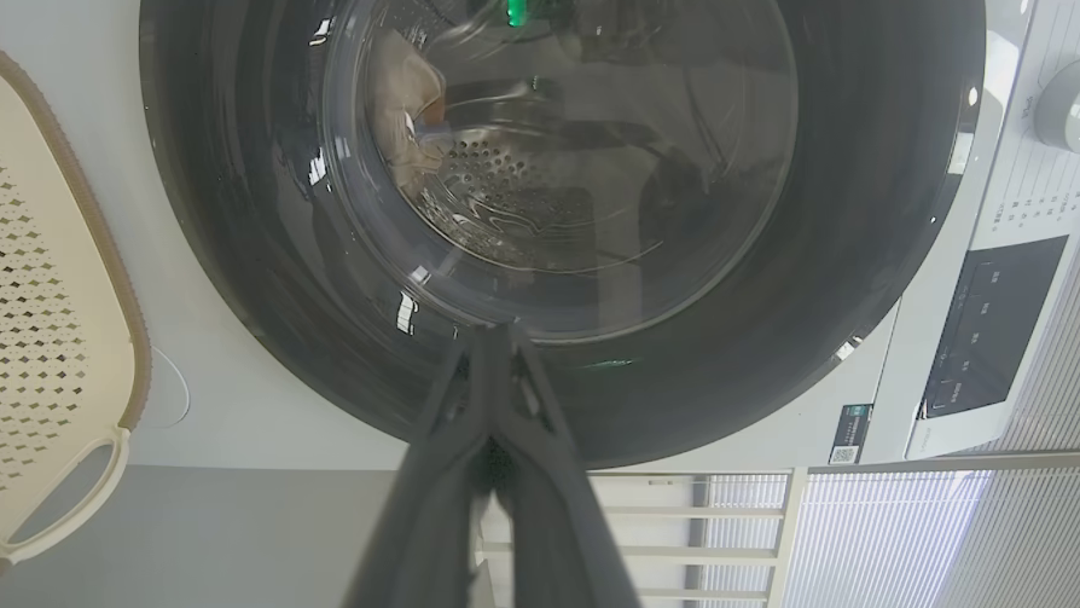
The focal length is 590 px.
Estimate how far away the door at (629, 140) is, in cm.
32.9
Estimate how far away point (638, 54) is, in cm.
35.5
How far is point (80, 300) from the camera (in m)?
0.417
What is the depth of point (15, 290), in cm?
41.1
